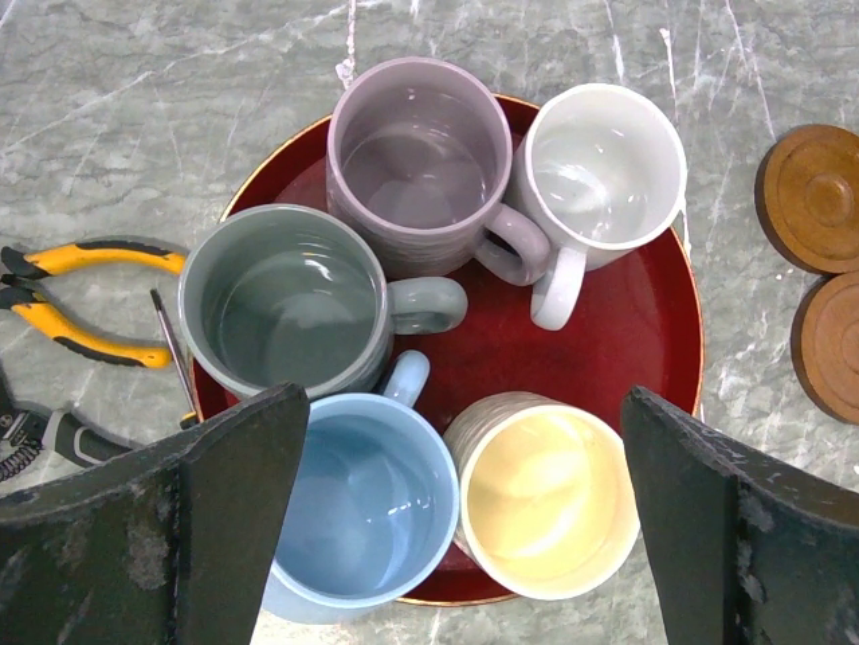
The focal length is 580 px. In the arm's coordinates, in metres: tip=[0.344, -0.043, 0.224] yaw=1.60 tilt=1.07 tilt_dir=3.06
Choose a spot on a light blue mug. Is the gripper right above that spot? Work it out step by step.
Light blue mug: at (373, 503)
Spot straight below the gripper: (420, 407)
Gap right in the picture ≈ -0.020 m
Gap up in the picture ≈ -0.051 m
Picture right, in the arm's axes = (cos(yaw), sin(yaw)) = (cos(1.60), sin(1.60)) = (-0.029, 1.000)
Picture up, in the arm's axes = (-sin(yaw), cos(yaw)) = (-1.000, -0.029)
Move = gap right × picture right + gap up × picture up = -0.020 × (-0.029, 1.000) + (-0.051) × (-1.000, -0.029) = (0.052, -0.019) m
New position = tip + move = (0.344, -0.043) + (0.052, -0.019) = (0.396, -0.062) m
Distance to move = √(0.052² + (-0.019)²) = 0.055 m
Lined up (within 0.02 m)? 0.055 ≥ 0.02, so no
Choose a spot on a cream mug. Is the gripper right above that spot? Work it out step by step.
Cream mug: at (597, 178)
Spot straight below the gripper: (420, 407)
Gap right in the picture ≈ 0.110 m
Gap up in the picture ≈ 0.146 m
Picture right, in the arm's axes = (cos(yaw), sin(yaw)) = (cos(1.60), sin(1.60)) = (-0.029, 1.000)
Picture up, in the arm's axes = (-sin(yaw), cos(yaw)) = (-1.000, -0.029)
Move = gap right × picture right + gap up × picture up = 0.110 × (-0.029, 1.000) + 0.146 × (-1.000, -0.029) = (-0.149, 0.106) m
New position = tip + move = (0.344, -0.043) + (-0.149, 0.106) = (0.195, 0.063) m
Distance to move = √((-0.149)² + 0.106²) = 0.183 m
Lined up (within 0.02 m)? 0.183 ≥ 0.02, so no
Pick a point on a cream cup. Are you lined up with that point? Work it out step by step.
Cream cup: at (546, 531)
Spot straight below the gripper: (420, 407)
Gap right in the picture ≈ 0.081 m
Gap up in the picture ≈ -0.068 m
Picture right, in the arm's axes = (cos(yaw), sin(yaw)) = (cos(1.60), sin(1.60)) = (-0.029, 1.000)
Picture up, in the arm's axes = (-sin(yaw), cos(yaw)) = (-1.000, -0.029)
Move = gap right × picture right + gap up × picture up = 0.081 × (-0.029, 1.000) + (-0.068) × (-1.000, -0.029) = (0.066, 0.083) m
New position = tip + move = (0.344, -0.043) + (0.066, 0.083) = (0.410, 0.040) m
Distance to move = √(0.066² + 0.083²) = 0.106 m
Lined up (within 0.02 m)? 0.106 ≥ 0.02, so no
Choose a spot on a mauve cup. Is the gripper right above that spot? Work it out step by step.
Mauve cup: at (420, 148)
Spot straight below the gripper: (420, 407)
Gap right in the picture ≈ 0.000 m
Gap up in the picture ≈ 0.159 m
Picture right, in the arm's axes = (cos(yaw), sin(yaw)) = (cos(1.60), sin(1.60)) = (-0.029, 1.000)
Picture up, in the arm's axes = (-sin(yaw), cos(yaw)) = (-1.000, -0.029)
Move = gap right × picture right + gap up × picture up = 0.000 × (-0.029, 1.000) + 0.159 × (-1.000, -0.029) = (-0.159, -0.005) m
New position = tip + move = (0.344, -0.043) + (-0.159, -0.005) = (0.185, -0.048) m
Distance to move = √((-0.159)² + (-0.005)²) = 0.159 m
Lined up (within 0.02 m)? 0.159 ≥ 0.02, so no
